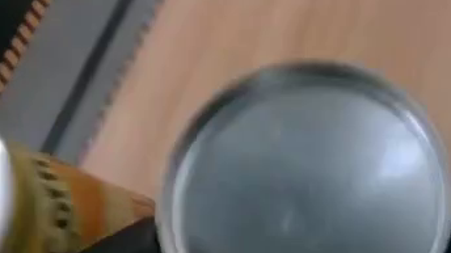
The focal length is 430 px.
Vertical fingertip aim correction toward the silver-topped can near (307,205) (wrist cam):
up
